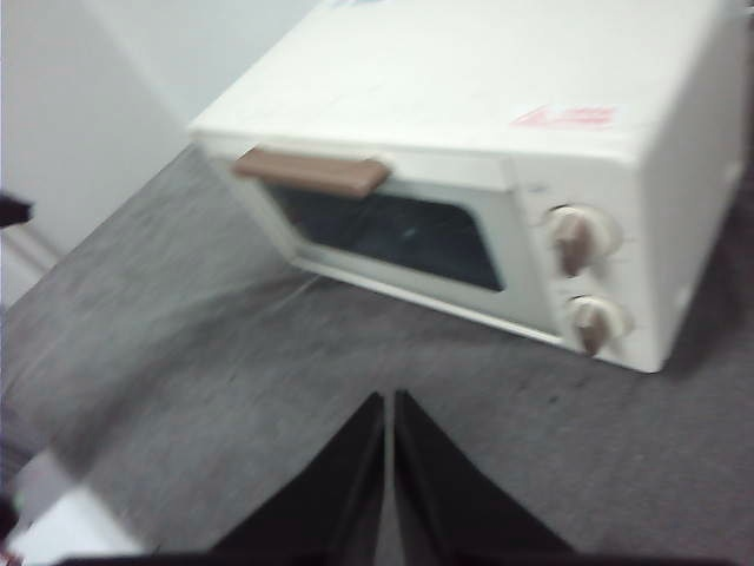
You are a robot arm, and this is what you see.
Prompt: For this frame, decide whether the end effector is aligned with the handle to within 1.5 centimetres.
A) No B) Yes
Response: A)

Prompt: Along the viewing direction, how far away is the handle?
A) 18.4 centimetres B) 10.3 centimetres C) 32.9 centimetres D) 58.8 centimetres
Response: C)

